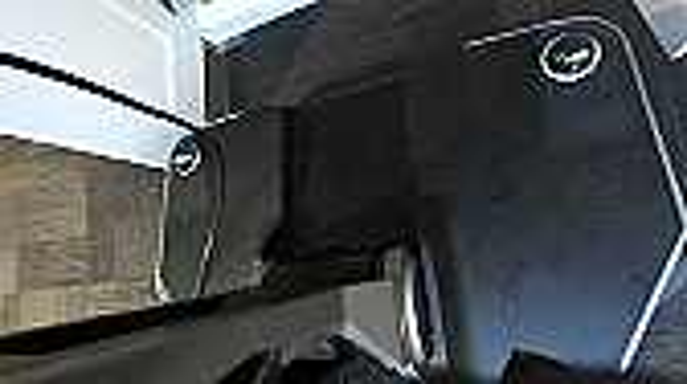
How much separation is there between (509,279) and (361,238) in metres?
0.180

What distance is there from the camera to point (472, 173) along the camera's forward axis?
40.4cm

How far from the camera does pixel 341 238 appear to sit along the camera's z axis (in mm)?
480

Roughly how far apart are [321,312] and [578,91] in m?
0.358

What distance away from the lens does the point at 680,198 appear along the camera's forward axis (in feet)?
1.054

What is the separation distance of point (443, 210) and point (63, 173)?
4.271ft

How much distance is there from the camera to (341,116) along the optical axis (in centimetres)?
54.6

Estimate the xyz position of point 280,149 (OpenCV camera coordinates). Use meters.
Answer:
(-0.080, -0.069, 0.531)

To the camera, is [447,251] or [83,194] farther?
[83,194]

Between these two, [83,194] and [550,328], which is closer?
[550,328]

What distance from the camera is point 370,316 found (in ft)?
0.901

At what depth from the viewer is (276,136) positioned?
54.0cm

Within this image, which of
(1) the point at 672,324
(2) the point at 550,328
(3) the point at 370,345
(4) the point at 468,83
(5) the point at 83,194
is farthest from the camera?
(5) the point at 83,194

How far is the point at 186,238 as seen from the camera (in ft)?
1.853

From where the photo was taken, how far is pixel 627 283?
322 millimetres

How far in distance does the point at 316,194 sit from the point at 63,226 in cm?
110.0

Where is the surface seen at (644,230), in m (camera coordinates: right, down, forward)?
(0.286, 0.033, 0.327)

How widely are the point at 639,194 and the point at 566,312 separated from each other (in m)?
0.132

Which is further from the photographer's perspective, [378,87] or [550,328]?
[378,87]

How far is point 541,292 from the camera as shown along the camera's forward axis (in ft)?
1.143

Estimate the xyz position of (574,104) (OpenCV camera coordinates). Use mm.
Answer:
(255, -97, 375)

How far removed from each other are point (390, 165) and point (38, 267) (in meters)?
1.343

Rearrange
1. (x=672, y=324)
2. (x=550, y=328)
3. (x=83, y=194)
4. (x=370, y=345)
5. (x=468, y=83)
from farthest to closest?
(x=83, y=194)
(x=672, y=324)
(x=468, y=83)
(x=550, y=328)
(x=370, y=345)
